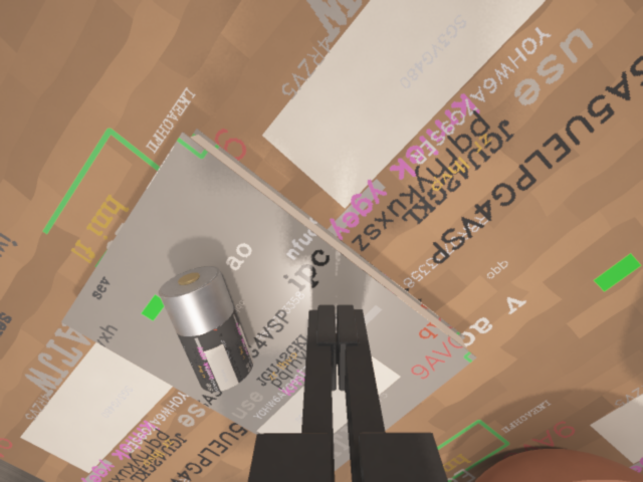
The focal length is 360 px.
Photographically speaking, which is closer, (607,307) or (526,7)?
(526,7)

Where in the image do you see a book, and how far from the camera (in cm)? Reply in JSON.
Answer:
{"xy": [263, 293], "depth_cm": 16.7}

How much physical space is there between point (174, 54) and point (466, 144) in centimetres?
12.9

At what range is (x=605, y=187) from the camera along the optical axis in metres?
0.162

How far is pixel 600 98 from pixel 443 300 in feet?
0.365

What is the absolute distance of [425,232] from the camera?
0.172m

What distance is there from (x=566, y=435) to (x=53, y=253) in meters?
0.313

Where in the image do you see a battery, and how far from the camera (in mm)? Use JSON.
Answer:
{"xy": [207, 327], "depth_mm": 146}

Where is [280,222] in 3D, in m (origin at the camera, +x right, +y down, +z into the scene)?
(-0.018, -0.008, 0.154)

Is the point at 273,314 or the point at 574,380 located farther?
the point at 574,380

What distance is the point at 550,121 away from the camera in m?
0.152

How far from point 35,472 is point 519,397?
1.060 feet

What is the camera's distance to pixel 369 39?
14.2 centimetres

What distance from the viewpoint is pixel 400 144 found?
0.515 feet

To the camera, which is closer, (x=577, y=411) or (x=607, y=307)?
(x=607, y=307)

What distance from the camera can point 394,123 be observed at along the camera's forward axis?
15.4 centimetres

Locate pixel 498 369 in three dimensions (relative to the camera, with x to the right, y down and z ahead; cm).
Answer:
(10.1, 7.3, 20.3)

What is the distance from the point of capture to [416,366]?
18.2cm

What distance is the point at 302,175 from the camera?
0.535 ft
